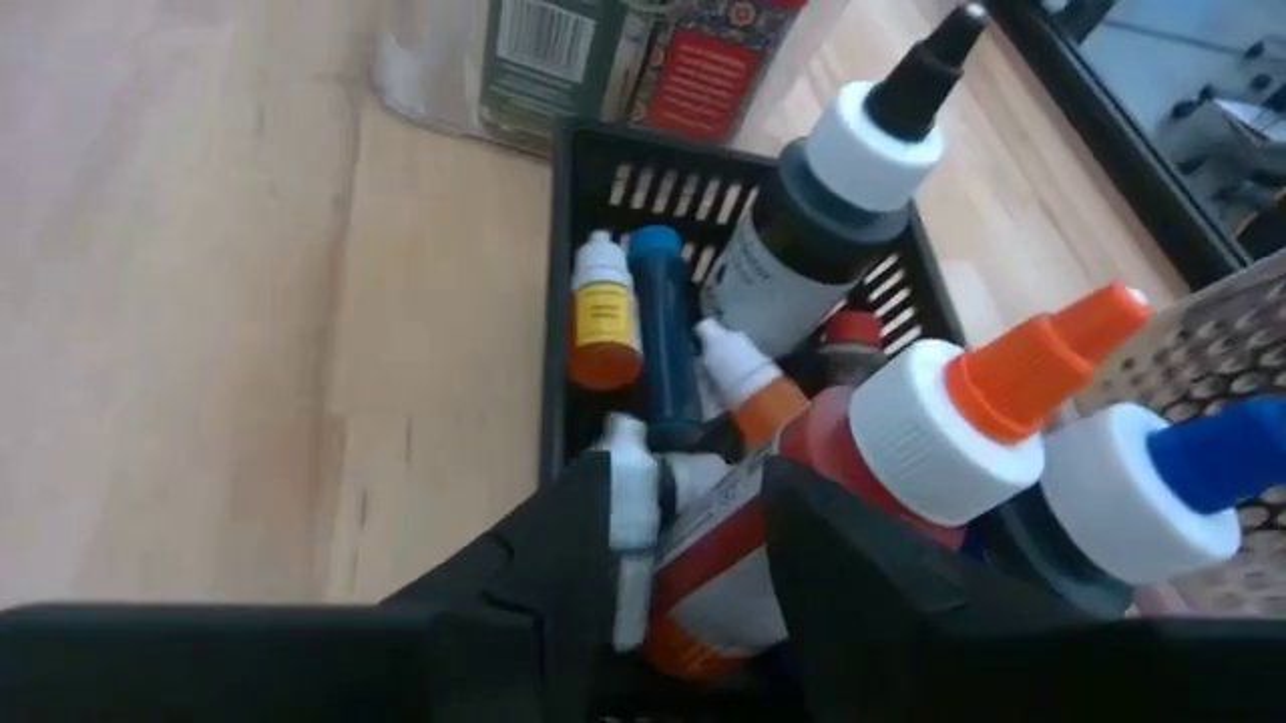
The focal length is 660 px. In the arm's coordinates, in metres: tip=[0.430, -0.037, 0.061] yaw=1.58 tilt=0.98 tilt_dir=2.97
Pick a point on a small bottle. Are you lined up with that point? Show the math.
Small bottle: pixel (641, 527)
Going straight down, the gripper lands at: (655, 531)
Offset right in the picture ≈ -0.003 m
Offset up in the picture ≈ 0.000 m
Picture right, in the arm's axes = (cos(yaw), sin(yaw)) = (cos(1.58), sin(1.58)) = (-0.009, 1.000)
Picture up, in the arm's axes = (-sin(yaw), cos(yaw)) = (-1.000, -0.009)
Move = offset right × picture right + offset up × picture up = -0.003 × (-0.009, 1.000) + 0.000 × (-1.000, -0.009) = (0.000, -0.003) m
Target = tip + move = (0.430, -0.037) + (0.000, -0.003) = (0.430, -0.040) m
Length of the move = √(0.000² + (-0.003)²) = 0.003 m
Lined up (within 0.02 m)? 0.003 < 0.02, so yes
